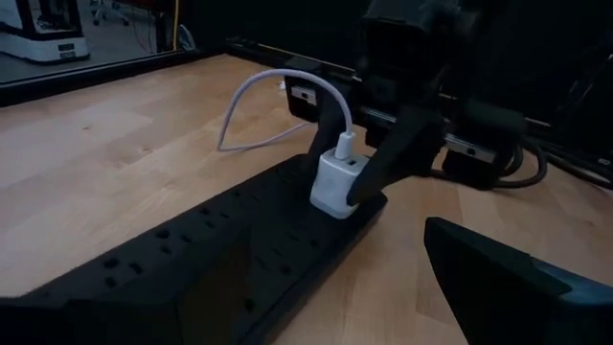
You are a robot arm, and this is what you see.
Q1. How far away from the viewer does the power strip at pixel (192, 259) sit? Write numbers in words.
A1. Seven centimetres.

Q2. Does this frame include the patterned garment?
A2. Nope.

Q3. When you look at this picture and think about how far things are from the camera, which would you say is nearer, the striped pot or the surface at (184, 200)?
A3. Striped pot not visible.

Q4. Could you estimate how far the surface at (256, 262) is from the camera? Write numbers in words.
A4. Eighteen centimetres.

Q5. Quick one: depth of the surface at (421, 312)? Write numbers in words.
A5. Twenty-one centimetres.

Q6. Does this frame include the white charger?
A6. Yep.

